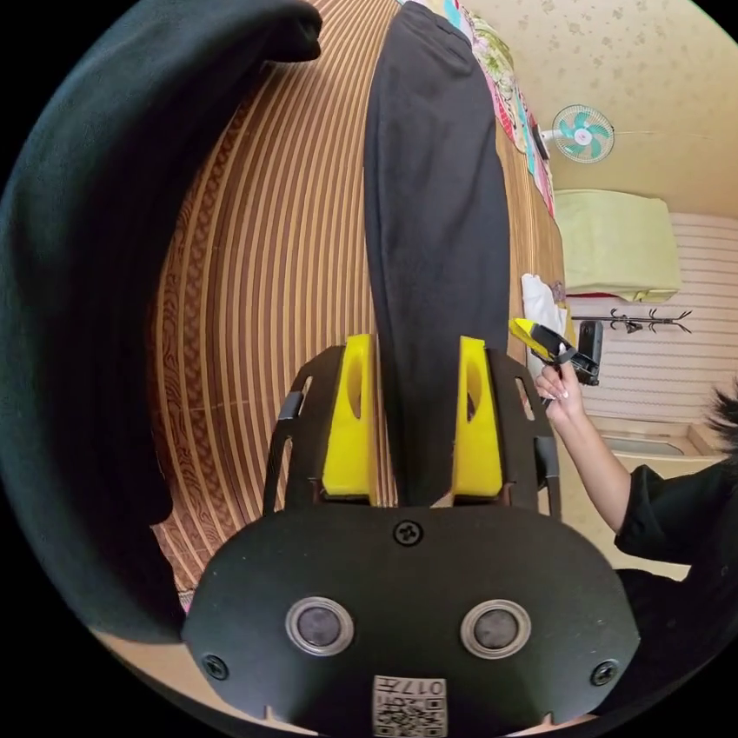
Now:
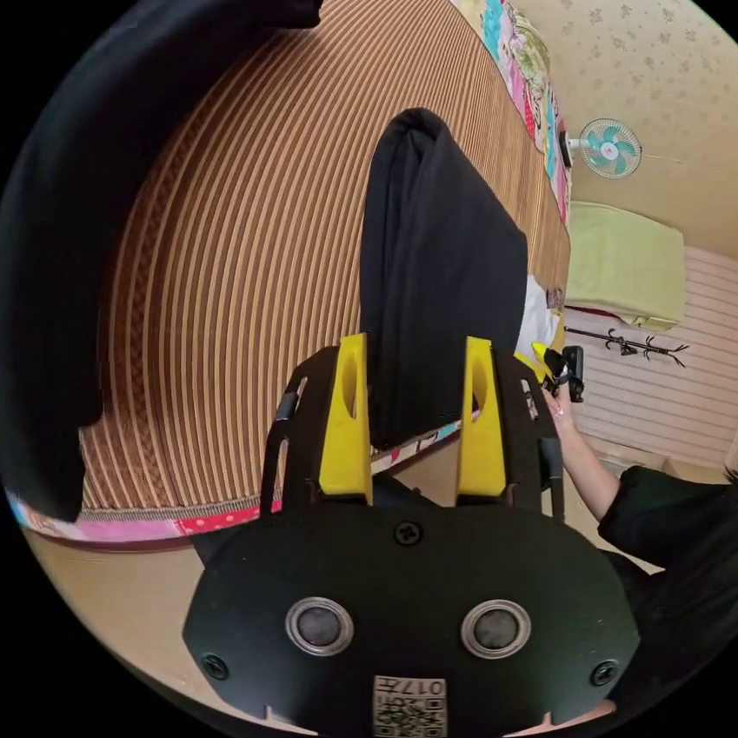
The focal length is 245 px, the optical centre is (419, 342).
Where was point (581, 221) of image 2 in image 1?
[565, 209]
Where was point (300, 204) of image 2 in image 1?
[336, 249]
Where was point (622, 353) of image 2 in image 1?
[628, 331]
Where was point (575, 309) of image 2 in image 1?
[576, 296]
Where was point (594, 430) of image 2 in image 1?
[615, 412]
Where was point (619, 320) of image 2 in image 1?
[619, 299]
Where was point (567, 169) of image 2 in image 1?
[545, 161]
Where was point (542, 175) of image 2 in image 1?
[527, 174]
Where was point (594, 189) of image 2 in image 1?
[574, 177]
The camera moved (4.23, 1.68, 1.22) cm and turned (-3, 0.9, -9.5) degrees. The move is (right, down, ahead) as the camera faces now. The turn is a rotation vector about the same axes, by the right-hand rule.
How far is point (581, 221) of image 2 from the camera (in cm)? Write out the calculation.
In image 1: (565, 209)
Lens distortion: too large to triangulate
Depth by eye ≈ 179.9 cm
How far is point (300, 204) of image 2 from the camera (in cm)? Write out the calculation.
In image 1: (336, 249)
Lens distortion: too large to triangulate
Depth by eye ≈ 17.2 cm
